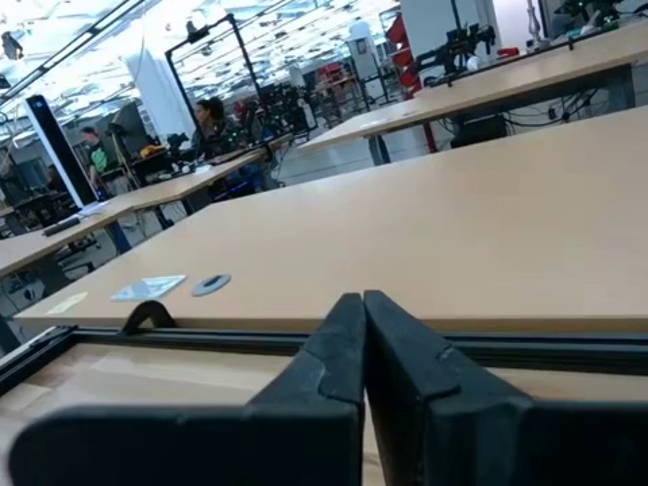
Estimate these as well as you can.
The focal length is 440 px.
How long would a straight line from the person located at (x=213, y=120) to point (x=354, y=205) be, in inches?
approximately 118.3in
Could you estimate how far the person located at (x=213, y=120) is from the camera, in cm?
approximately 362.2cm
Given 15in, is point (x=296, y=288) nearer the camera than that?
no
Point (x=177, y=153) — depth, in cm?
approximately 361.7cm
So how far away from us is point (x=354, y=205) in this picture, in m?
approximately 0.933m
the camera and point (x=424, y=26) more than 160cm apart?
yes
